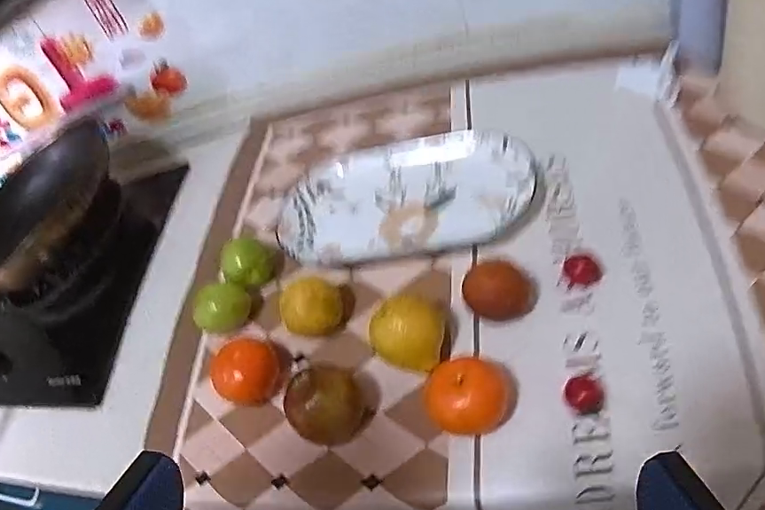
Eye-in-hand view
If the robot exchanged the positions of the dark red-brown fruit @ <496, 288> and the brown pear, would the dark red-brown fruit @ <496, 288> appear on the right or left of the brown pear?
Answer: left
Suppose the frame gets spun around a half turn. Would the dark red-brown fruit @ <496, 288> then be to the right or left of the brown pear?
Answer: left
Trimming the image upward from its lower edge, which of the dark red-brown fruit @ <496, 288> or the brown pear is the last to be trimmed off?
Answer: the dark red-brown fruit
